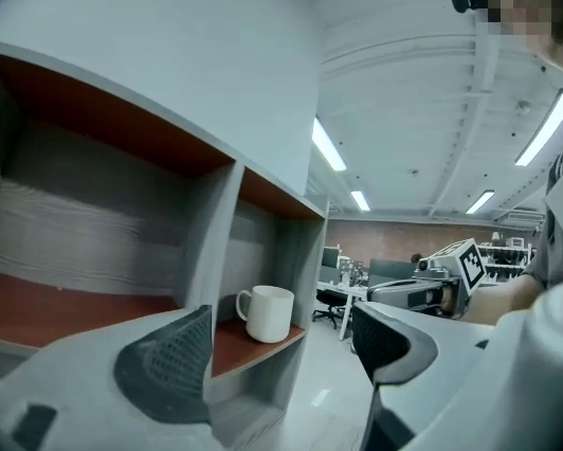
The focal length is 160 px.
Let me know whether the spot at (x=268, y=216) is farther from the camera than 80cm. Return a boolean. false
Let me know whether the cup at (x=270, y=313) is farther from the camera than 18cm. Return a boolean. true
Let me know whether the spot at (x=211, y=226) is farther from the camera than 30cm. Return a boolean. false
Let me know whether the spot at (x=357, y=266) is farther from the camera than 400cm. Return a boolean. false
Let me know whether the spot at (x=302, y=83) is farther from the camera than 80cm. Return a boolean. false
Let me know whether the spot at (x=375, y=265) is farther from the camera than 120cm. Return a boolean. true
